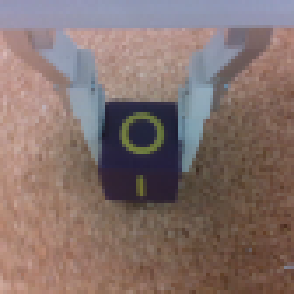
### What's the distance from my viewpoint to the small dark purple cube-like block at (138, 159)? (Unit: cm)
Around 16.4 centimetres.

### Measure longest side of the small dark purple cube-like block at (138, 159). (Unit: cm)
Around 4.8 centimetres.

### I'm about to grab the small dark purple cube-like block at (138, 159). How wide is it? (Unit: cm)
Around 3.3 centimetres.

